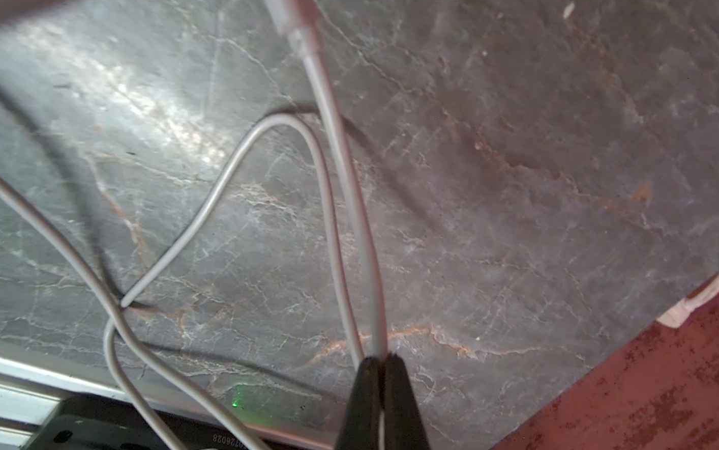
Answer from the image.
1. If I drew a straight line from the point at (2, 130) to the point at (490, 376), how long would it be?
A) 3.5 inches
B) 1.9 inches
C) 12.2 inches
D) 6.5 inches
C) 12.2 inches
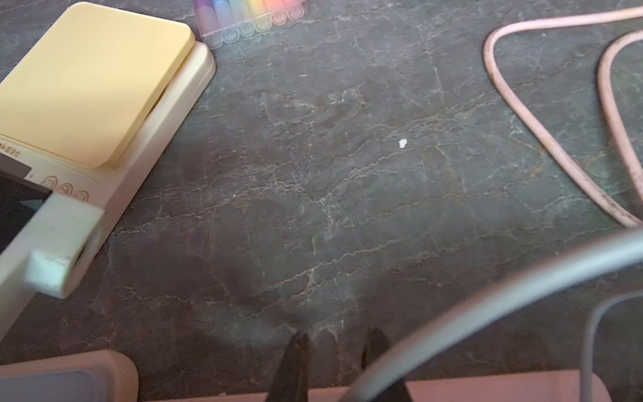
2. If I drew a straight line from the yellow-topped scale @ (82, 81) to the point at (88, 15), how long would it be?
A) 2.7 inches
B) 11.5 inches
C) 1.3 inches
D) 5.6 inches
A) 2.7 inches
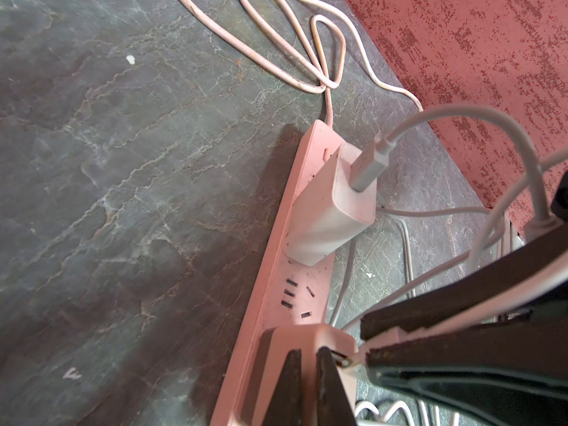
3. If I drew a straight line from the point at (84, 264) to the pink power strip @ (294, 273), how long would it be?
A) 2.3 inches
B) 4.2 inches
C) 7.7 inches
B) 4.2 inches
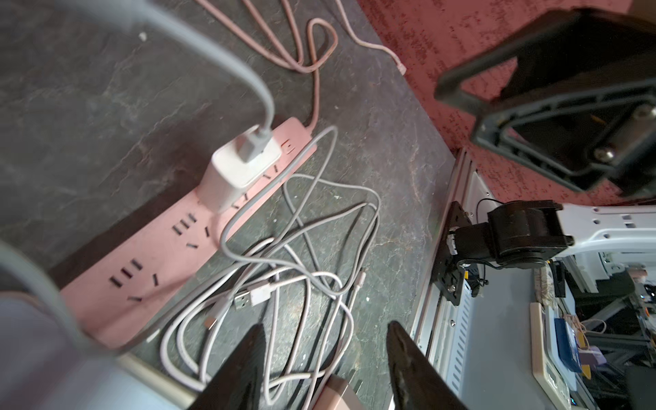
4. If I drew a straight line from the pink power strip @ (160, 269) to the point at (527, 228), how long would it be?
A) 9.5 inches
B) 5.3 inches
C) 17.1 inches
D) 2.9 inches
C) 17.1 inches
